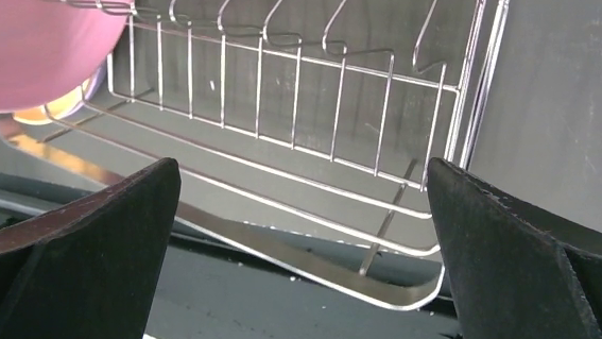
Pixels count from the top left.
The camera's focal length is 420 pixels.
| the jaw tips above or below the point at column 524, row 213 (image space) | above |
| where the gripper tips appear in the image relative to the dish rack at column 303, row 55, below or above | below |
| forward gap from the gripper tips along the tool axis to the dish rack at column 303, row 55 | 0.14m |
